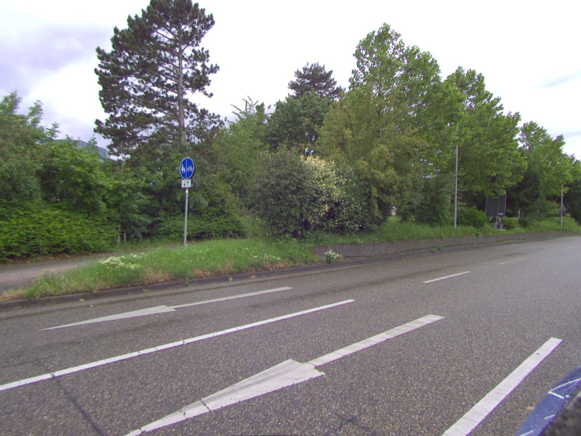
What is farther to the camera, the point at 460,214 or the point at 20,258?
the point at 460,214

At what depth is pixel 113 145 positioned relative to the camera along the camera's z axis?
2178cm

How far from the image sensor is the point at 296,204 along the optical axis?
1277 cm

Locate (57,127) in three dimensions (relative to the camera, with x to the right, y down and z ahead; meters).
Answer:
(-9.06, -3.38, 13.51)

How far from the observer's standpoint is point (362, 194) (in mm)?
14377

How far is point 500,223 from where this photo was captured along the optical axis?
27.4 m

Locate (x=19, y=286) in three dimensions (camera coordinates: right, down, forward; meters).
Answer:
(-5.00, 1.22, 6.40)

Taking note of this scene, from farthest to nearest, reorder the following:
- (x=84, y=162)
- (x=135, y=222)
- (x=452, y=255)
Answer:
(x=135, y=222) → (x=452, y=255) → (x=84, y=162)

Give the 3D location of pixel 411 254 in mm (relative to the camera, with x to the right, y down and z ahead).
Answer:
(5151, 1519, 15733)

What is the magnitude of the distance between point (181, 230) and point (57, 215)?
6384 millimetres

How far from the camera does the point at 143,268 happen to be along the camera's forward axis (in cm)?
774

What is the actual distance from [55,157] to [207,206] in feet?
26.7

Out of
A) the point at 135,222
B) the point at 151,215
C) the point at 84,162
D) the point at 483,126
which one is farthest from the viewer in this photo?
the point at 483,126

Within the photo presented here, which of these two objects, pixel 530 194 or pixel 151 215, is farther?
pixel 530 194

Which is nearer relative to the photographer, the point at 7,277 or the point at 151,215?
the point at 7,277

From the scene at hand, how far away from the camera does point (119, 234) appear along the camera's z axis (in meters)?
15.5

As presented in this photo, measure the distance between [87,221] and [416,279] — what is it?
1130cm

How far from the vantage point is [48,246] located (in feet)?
38.5

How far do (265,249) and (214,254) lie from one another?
192cm

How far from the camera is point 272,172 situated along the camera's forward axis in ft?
39.1

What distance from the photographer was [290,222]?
1241cm

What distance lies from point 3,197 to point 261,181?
7.94m

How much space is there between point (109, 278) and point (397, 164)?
12.3 m
